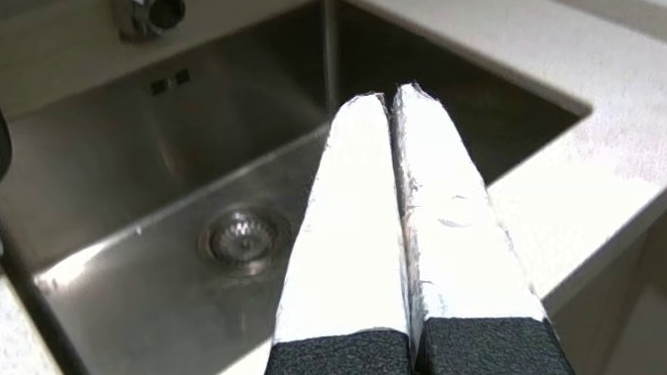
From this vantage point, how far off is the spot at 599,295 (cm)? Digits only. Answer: 63.6
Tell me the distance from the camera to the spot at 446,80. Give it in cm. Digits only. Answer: 76.0
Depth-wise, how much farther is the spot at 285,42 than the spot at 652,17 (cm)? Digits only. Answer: 14.1
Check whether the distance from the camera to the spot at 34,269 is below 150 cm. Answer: Yes.
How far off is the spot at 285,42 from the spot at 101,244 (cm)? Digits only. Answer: 35.0
